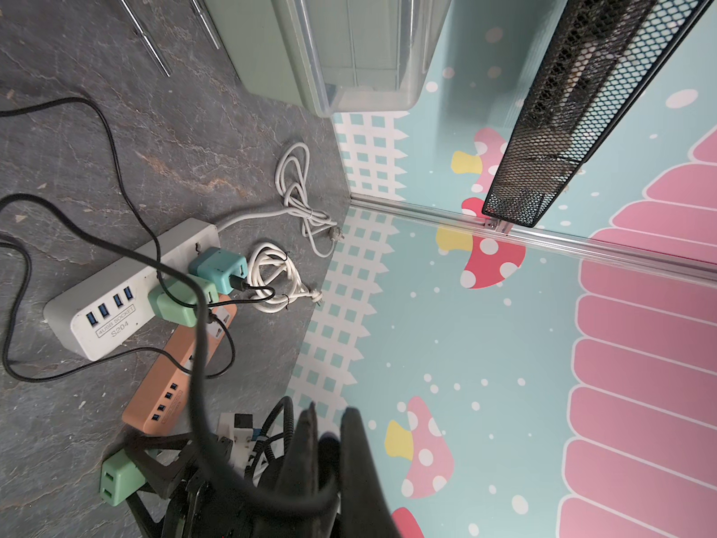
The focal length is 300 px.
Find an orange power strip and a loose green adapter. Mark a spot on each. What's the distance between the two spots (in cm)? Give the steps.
Orange power strip: pixel (178, 372), depth ≈ 33.3 cm
Loose green adapter: pixel (120, 475), depth ≈ 29.6 cm
Gap across the image ≈ 9.0 cm
Depth gap = 33.3 − 29.6 = 3.7 cm
Total distance = √(gap across the image² + depth gap²) = √(9.0² + 3.7²) = 9.7 cm
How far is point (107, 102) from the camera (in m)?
0.23
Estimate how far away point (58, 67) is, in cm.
20.3
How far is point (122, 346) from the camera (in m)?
0.29
